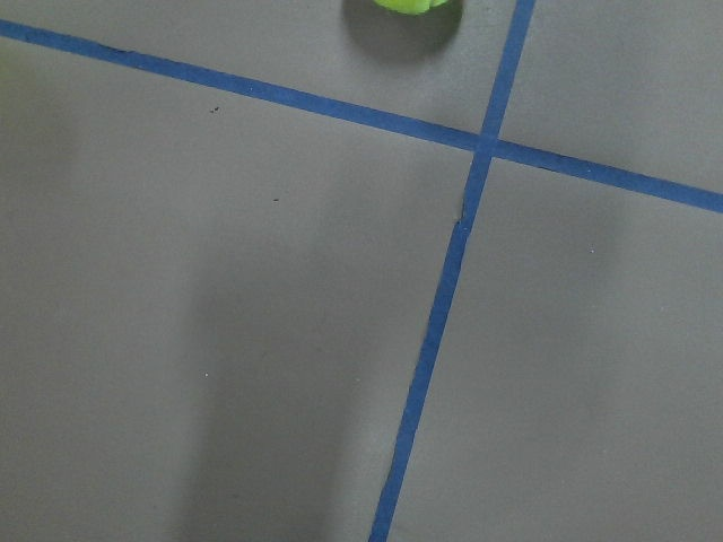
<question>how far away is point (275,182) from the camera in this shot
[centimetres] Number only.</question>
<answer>31</answer>
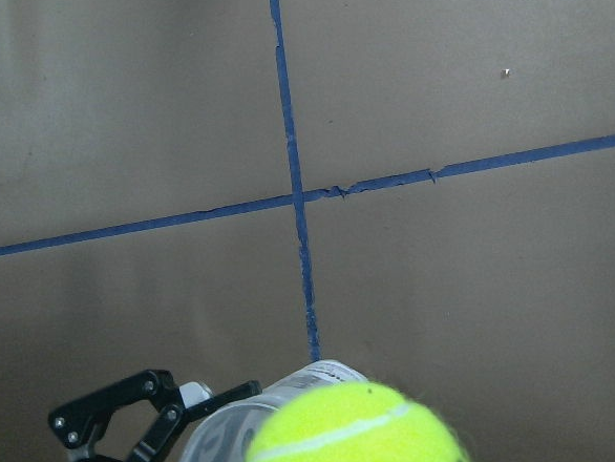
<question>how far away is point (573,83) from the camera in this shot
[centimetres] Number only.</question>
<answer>41</answer>
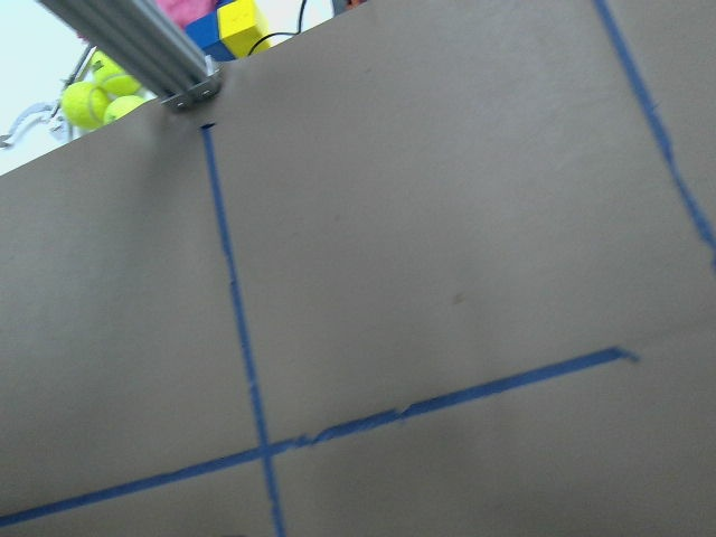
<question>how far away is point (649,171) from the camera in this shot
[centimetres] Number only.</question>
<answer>42</answer>
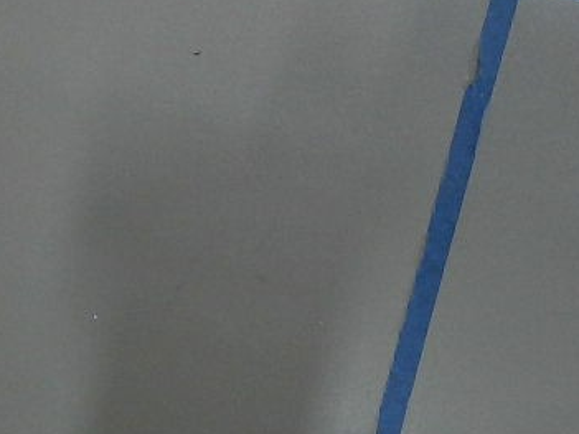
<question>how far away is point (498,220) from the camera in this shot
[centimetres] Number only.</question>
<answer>29</answer>
